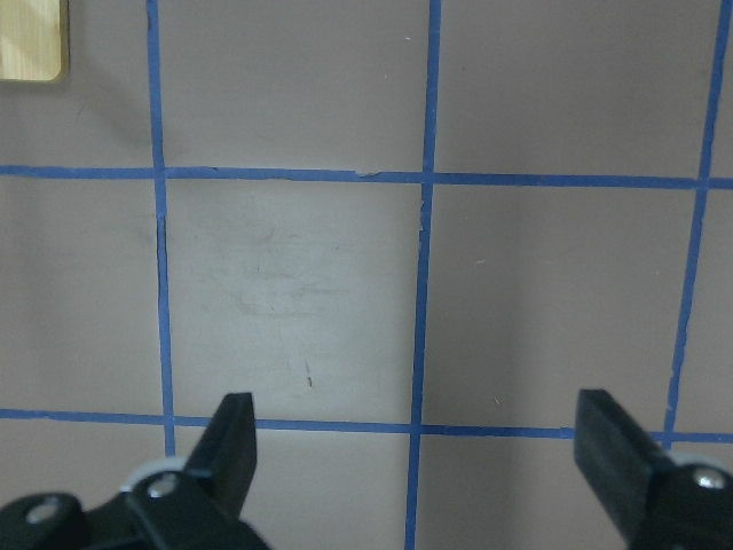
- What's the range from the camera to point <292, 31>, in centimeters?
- About 45.1 centimeters
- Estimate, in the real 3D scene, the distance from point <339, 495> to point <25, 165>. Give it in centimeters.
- About 42.2 centimeters
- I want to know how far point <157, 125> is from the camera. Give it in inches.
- About 18.4 inches
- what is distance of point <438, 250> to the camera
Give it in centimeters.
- About 48.0 centimeters
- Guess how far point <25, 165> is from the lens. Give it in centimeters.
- About 47.7 centimeters
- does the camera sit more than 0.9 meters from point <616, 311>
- No
